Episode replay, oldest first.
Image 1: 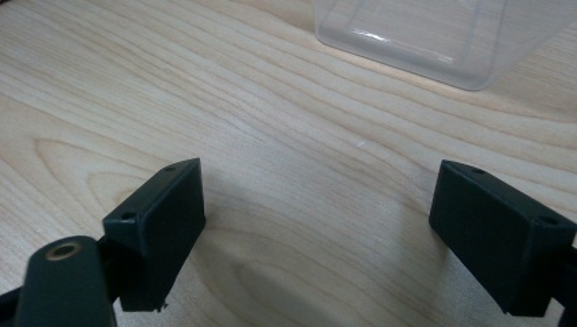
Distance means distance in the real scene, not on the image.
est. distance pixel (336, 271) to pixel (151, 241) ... 7 cm
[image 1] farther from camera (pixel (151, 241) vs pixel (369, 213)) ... pixel (369, 213)
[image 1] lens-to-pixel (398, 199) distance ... 12 cm
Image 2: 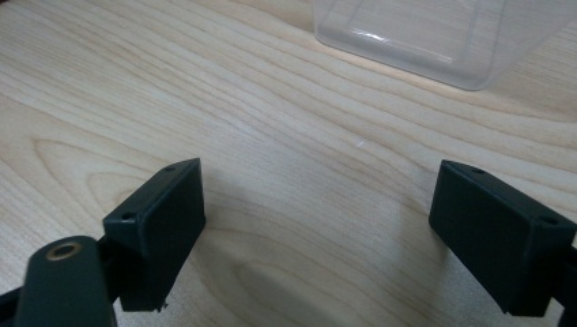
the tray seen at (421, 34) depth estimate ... 15 cm
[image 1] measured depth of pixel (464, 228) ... 8 cm
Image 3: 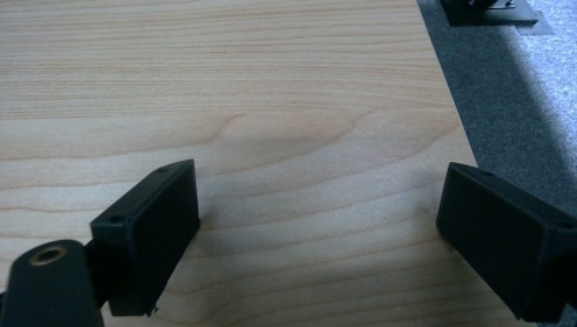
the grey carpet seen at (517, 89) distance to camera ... 95 cm
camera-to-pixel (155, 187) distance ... 7 cm
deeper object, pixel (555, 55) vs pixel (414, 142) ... pixel (555, 55)
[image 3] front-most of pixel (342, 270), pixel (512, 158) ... pixel (342, 270)
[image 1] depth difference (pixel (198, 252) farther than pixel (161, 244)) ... 4 cm
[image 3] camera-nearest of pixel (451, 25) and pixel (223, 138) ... pixel (223, 138)
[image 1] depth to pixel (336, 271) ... 11 cm
